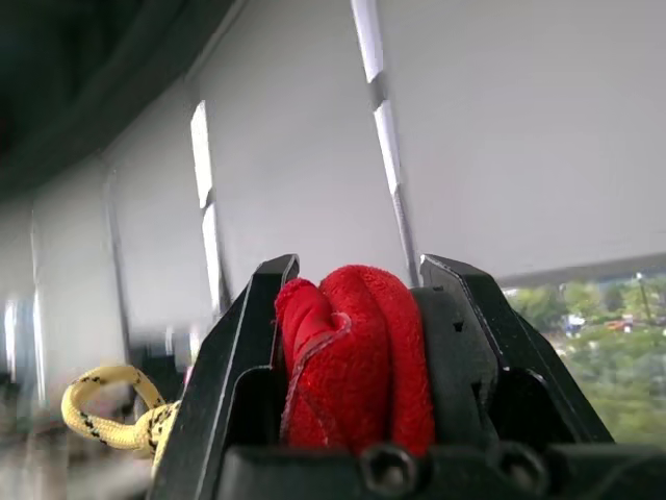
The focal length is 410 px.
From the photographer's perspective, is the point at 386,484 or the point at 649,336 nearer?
the point at 386,484

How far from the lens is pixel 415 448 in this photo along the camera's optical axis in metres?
0.06

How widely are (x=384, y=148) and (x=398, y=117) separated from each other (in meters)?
0.09

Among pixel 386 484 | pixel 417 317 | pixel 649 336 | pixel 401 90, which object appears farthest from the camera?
pixel 401 90

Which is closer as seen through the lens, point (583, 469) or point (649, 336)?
point (583, 469)

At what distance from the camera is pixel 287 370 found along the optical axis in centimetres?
6.5

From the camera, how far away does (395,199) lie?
114.9cm

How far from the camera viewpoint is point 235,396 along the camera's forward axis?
59 mm

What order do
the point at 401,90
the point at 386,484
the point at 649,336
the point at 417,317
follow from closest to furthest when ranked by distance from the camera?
the point at 386,484 → the point at 417,317 → the point at 649,336 → the point at 401,90

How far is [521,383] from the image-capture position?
0.06m

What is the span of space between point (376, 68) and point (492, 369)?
1.27 meters

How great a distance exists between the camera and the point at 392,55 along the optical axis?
1.15 metres

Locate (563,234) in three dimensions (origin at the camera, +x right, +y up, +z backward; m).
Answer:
(0.494, 0.033, -0.862)

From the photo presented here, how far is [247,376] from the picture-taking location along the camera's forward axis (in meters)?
0.06

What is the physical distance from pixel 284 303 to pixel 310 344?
0.01 metres

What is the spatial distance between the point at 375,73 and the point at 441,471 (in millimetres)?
1280

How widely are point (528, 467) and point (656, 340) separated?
0.93 m

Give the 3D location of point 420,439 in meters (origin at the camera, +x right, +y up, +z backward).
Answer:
(0.013, -0.028, -0.059)

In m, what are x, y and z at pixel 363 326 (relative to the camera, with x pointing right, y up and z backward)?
(0.005, -0.012, -0.063)

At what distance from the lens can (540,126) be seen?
0.88 meters

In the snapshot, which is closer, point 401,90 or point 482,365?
point 482,365

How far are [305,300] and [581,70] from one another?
98.4 centimetres

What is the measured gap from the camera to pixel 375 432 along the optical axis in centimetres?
6.0
